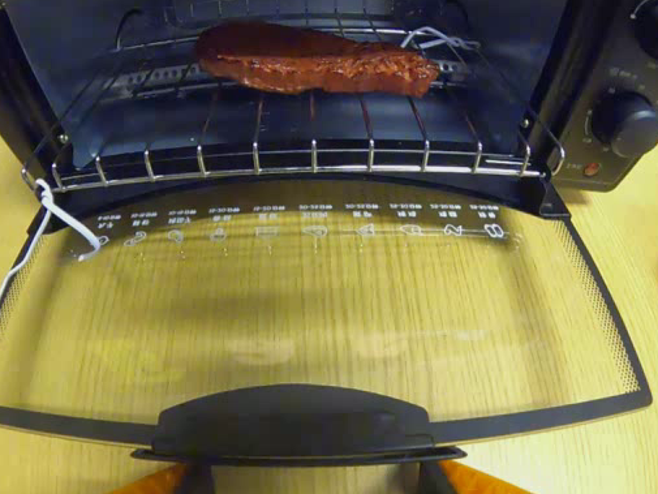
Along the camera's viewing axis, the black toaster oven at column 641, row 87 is 6 inches out.
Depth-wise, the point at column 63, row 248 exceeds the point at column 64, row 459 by 3 inches.
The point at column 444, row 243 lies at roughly 8 inches from the camera.
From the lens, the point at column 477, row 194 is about 7 inches away.
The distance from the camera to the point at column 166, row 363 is 7 inches.
